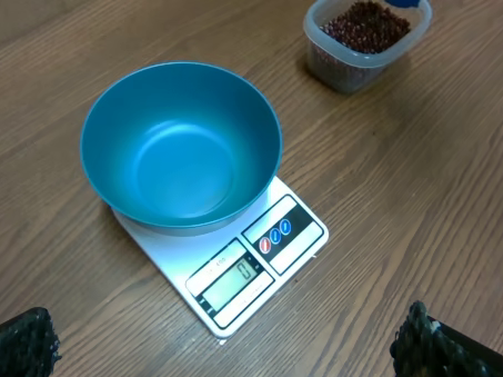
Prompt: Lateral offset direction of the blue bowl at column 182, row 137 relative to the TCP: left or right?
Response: left

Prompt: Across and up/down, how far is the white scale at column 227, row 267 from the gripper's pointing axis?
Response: left: 0.5 centimetres, down: 13.2 centimetres

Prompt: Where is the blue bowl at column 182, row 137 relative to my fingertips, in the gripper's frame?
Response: left: 5.2 centimetres, down: 3.3 centimetres, forward: 29.4 centimetres

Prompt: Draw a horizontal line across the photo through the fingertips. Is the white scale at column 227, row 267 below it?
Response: no

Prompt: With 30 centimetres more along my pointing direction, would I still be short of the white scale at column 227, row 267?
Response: no

